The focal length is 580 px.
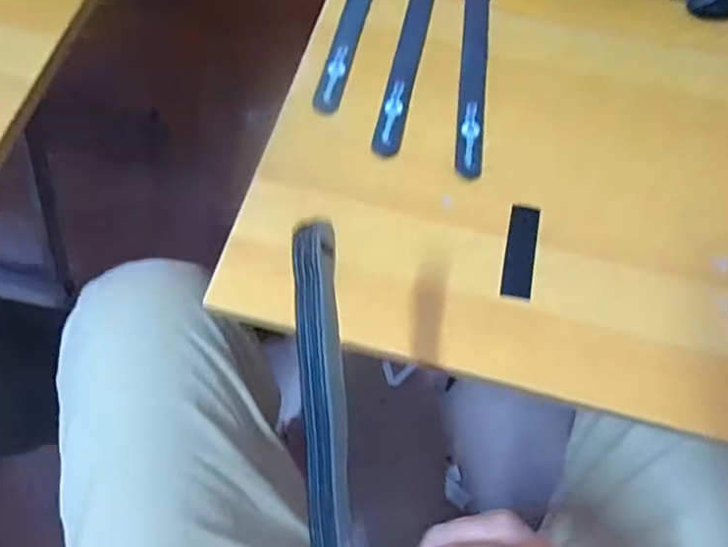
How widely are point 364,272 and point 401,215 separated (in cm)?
5.1

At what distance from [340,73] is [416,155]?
91mm

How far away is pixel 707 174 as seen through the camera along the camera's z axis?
1.286 feet

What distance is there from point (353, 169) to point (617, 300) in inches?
7.68

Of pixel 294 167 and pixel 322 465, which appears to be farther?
pixel 294 167

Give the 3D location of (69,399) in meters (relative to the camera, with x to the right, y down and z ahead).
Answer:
(-0.199, 0.085, 0.392)

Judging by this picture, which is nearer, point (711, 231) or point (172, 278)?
point (711, 231)

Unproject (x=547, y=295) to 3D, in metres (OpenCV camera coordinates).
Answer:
(0.118, 0.014, 0.371)

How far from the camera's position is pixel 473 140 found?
41.6 centimetres

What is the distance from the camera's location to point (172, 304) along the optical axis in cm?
40.6

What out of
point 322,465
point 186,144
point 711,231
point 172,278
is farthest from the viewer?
point 186,144

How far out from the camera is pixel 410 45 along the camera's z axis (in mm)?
458

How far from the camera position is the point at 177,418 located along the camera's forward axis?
1.219 feet

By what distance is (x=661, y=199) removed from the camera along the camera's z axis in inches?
15.16

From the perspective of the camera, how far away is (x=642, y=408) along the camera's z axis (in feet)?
1.12

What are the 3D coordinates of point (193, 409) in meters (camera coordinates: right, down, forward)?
(-0.111, 0.088, 0.379)

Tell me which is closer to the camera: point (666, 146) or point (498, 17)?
point (666, 146)

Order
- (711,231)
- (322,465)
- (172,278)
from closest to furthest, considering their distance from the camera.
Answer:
(322,465), (711,231), (172,278)

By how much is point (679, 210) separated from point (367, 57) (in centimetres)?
25.0

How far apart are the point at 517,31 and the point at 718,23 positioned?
0.16 meters

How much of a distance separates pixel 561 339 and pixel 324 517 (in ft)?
0.65

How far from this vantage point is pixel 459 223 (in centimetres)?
39.4

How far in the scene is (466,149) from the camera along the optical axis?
1.355ft
